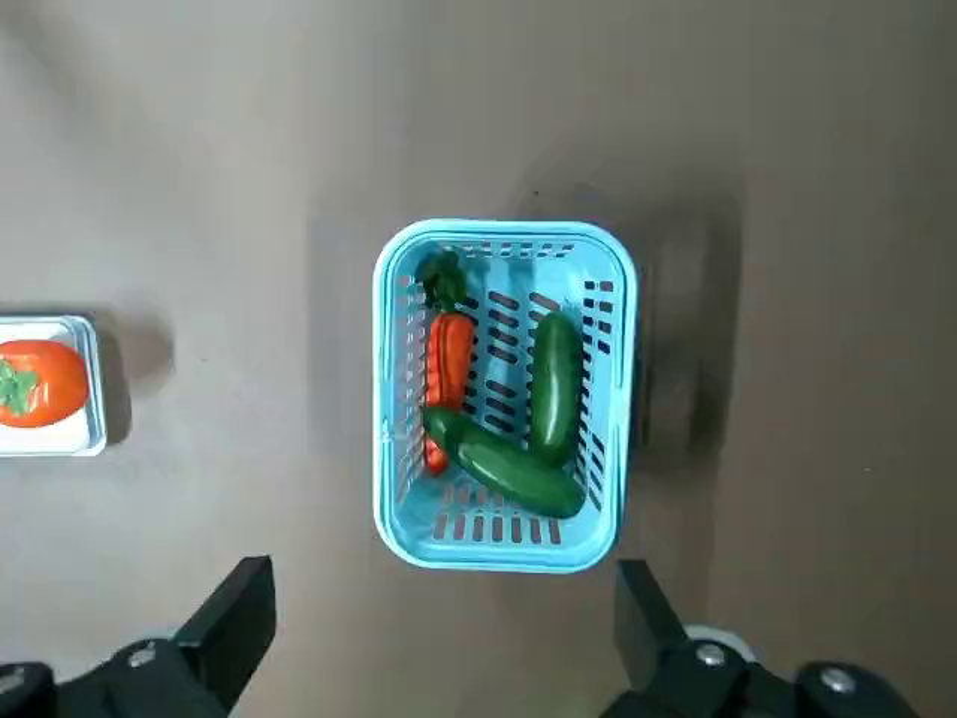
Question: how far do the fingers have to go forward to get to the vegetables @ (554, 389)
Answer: Along where the gripper points, the separation between its tips and the vegetables @ (554, 389) is 39.8 cm.

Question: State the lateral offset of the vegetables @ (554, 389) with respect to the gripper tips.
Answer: Lining my fingers up with the vegetables @ (554, 389) takes a sideways move of 7.7 cm right.

